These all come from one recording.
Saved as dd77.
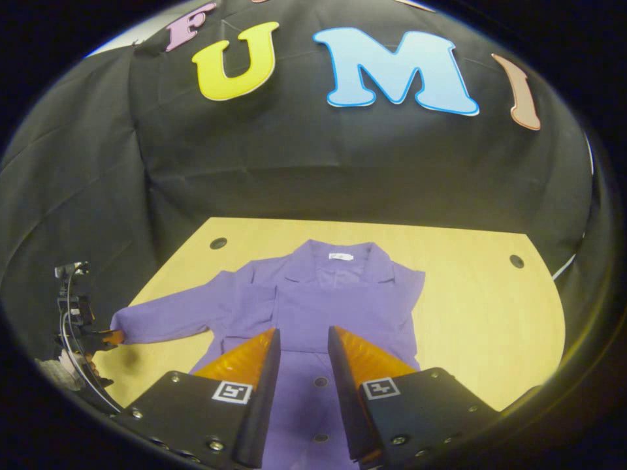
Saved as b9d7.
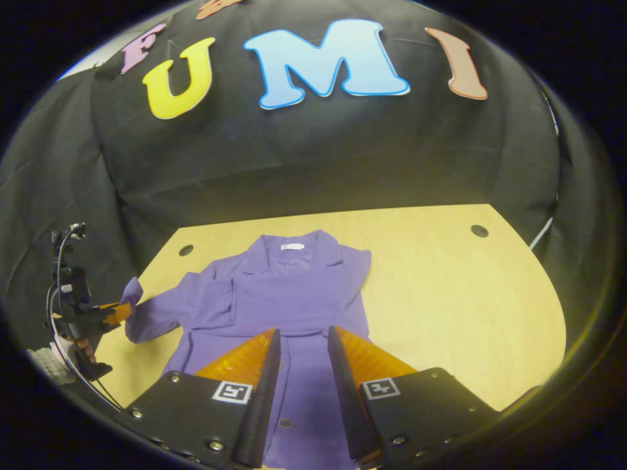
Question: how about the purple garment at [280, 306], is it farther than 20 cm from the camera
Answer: yes

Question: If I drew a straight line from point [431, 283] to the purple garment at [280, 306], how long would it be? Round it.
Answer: 29 cm

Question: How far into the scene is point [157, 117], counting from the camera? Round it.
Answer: 42 cm

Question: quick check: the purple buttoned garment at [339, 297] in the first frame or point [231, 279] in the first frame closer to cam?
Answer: the purple buttoned garment at [339, 297] in the first frame

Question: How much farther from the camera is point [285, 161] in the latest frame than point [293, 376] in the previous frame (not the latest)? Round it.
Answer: 30 cm

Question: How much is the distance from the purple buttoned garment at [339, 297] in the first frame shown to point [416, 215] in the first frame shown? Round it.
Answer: 36 cm

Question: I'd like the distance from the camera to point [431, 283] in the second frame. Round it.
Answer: 35 cm

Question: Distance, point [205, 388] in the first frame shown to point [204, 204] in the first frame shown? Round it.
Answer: 74 cm

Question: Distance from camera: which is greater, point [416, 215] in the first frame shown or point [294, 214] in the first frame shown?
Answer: point [294, 214] in the first frame shown

